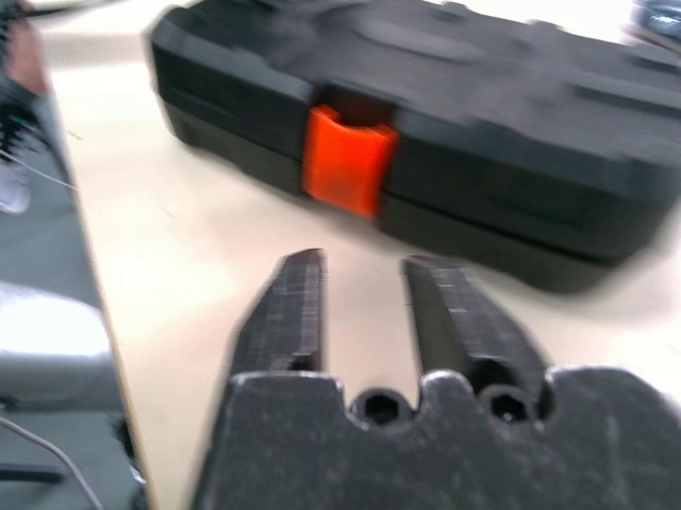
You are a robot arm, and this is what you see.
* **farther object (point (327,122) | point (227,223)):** Point (227,223)
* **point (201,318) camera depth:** 155mm
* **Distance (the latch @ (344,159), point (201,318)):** 79mm
